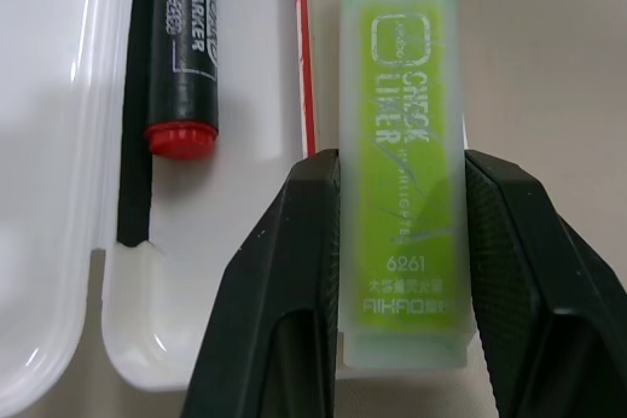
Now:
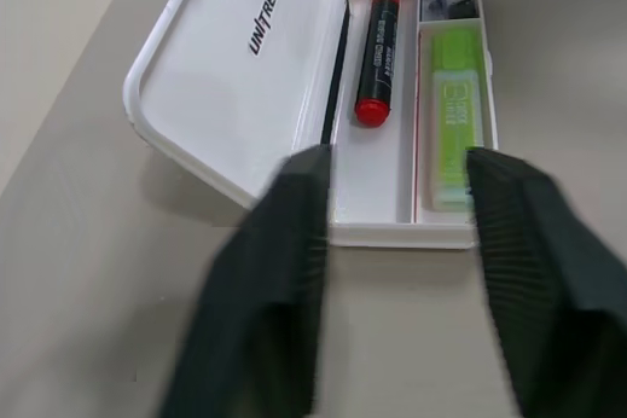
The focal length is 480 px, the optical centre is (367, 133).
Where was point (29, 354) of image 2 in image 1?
out of view
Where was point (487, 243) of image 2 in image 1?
on the gripper
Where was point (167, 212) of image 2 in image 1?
out of view
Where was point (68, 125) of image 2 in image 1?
out of view
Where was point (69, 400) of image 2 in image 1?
out of view
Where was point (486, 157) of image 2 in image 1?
on the gripper
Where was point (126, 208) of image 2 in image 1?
out of view
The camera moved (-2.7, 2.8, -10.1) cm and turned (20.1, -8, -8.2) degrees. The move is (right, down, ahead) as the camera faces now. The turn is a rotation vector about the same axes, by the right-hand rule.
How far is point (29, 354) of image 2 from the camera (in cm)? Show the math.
Same point in image 1: out of view, so can't triangulate
Depth ≈ 22.8 cm
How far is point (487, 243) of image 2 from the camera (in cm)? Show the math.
Same point in image 1: it moves with the camera, so can't triangulate
Depth ≈ 8.6 cm
